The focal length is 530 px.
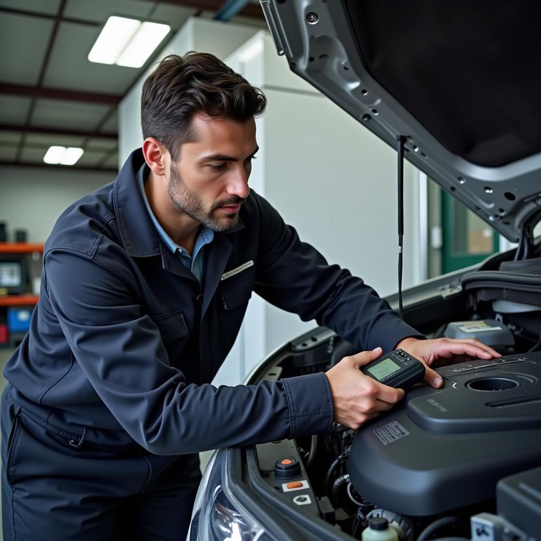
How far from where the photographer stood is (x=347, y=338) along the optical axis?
1.23 m

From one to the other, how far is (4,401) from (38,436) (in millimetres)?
156

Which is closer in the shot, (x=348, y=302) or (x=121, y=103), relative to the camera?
(x=348, y=302)

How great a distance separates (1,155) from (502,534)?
31.4 ft

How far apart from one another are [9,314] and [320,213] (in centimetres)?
520

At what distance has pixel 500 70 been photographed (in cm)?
101

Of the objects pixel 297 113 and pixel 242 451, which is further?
pixel 297 113

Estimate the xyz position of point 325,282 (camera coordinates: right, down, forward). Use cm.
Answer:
(14, 3, 130)

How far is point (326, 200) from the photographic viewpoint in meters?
3.21

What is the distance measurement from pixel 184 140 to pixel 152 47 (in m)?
3.99

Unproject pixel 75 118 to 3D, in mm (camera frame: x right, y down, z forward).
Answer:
(-2503, -1960, 6789)

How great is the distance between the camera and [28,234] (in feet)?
29.5

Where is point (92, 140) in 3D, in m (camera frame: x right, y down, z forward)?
(-2.60, -1.89, 7.71)

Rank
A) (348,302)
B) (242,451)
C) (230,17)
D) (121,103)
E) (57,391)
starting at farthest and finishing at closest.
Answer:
1. (121,103)
2. (230,17)
3. (348,302)
4. (57,391)
5. (242,451)

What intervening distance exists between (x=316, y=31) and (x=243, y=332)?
2.41 m

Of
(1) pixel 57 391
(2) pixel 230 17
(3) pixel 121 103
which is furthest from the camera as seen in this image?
(3) pixel 121 103

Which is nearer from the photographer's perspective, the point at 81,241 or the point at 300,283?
the point at 81,241

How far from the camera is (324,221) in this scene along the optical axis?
3.20 meters

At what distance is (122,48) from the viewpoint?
4.55 m

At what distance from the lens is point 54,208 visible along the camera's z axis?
30.0ft

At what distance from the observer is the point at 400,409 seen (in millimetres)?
800

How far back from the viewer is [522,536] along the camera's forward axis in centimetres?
47

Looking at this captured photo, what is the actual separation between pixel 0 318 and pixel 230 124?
7041 millimetres
